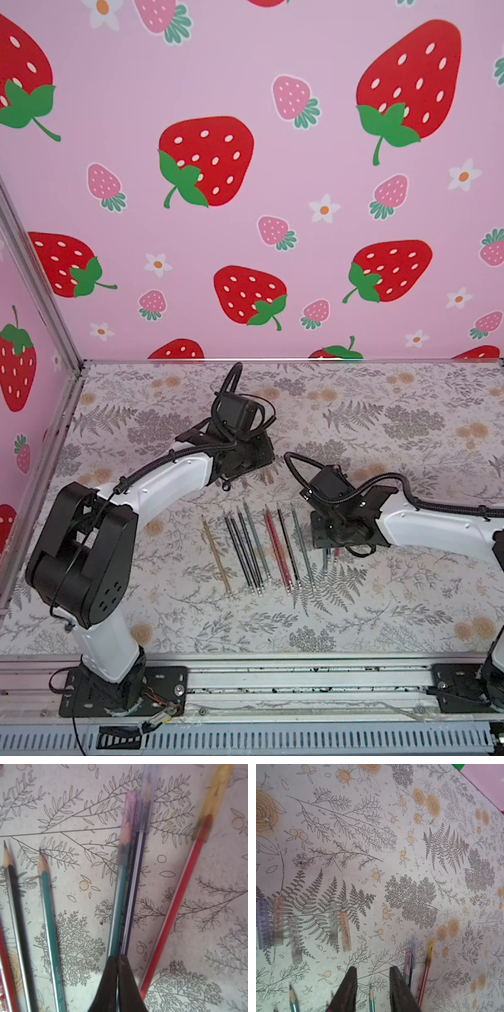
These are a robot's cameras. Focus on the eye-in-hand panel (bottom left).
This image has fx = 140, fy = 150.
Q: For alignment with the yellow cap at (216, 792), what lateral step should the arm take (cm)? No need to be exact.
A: Right by 7 cm
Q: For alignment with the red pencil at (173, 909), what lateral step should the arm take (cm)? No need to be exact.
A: Right by 4 cm
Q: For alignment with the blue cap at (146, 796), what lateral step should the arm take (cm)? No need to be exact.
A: Right by 2 cm
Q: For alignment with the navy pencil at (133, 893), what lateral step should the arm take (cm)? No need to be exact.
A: Right by 1 cm
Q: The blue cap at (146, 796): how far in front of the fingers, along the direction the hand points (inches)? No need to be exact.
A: 2 in
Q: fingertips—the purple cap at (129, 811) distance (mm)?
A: 102 mm
